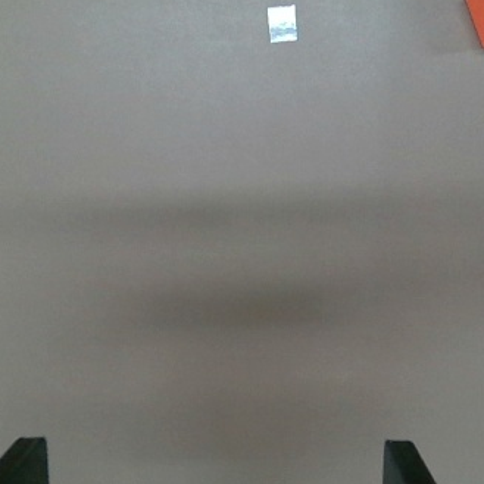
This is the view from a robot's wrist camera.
### With depth held fixed, what translation aligns the gripper with the small white scrap (inches)? Count left and up as positive.
(-1.4, 8.6)

